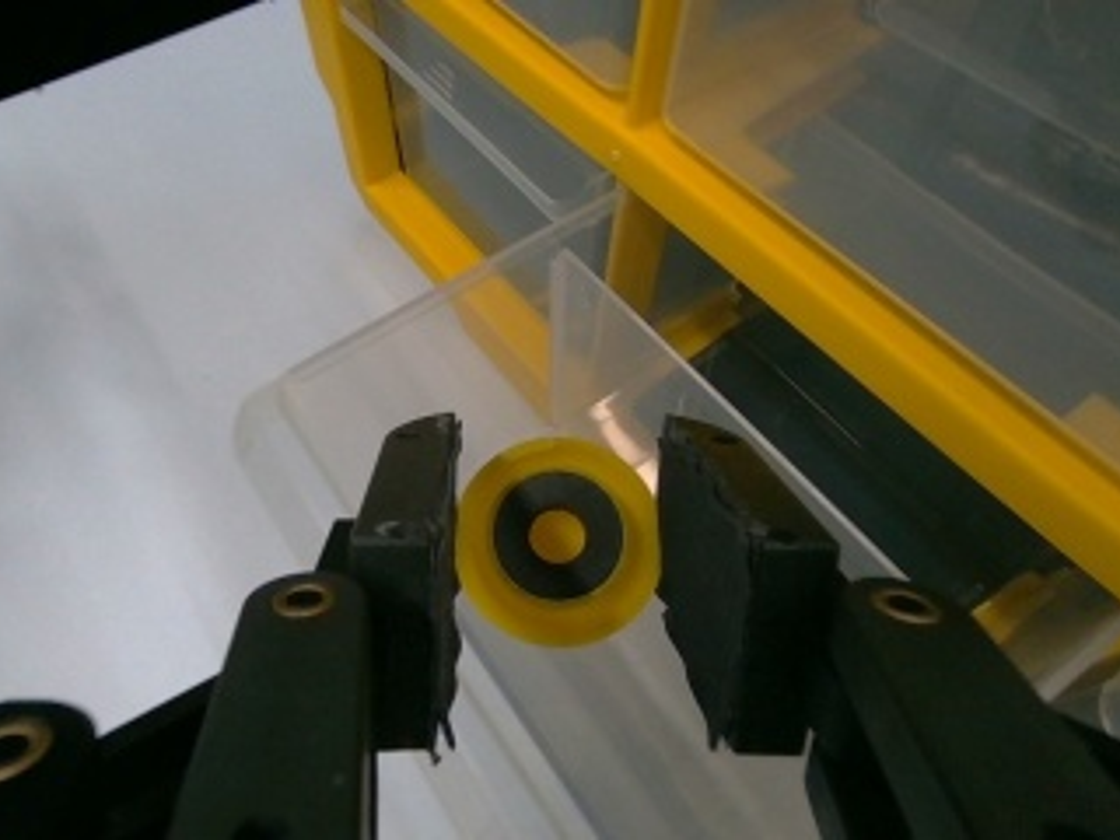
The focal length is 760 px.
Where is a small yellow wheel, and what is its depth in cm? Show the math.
Pixel: (558, 516)
Opposite edges: (558, 439), (558, 645)
Span in the image = 645 - 439 = 206 px
True span ≈ 2.3 cm
Depth = focal length × true span / span in the image = 760 × 2.3 / 206 = 8.5 cm
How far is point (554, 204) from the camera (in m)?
0.175
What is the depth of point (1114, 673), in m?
0.117
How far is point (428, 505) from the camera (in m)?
0.077
